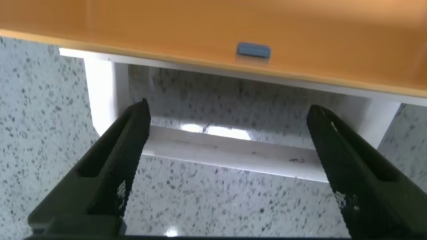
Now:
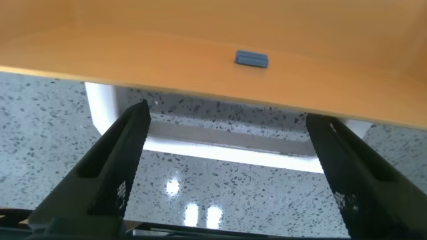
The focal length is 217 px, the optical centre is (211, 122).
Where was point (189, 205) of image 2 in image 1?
out of view
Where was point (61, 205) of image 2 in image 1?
on the gripper
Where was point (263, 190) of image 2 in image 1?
out of view
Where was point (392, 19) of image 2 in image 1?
hidden
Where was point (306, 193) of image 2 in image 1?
out of view
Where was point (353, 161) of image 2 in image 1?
on the gripper
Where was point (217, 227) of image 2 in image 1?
out of view
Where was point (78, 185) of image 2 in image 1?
on the gripper
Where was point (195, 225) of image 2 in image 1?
out of view
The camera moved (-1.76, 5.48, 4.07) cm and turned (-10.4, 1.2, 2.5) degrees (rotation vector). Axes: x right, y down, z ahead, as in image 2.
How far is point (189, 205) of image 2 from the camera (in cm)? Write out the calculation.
In image 1: out of view, so can't triangulate
Estimated depth ≈ 20.4 cm
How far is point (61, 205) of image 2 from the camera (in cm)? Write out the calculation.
In image 1: it moves with the camera, so can't triangulate
Estimated depth ≈ 6.6 cm
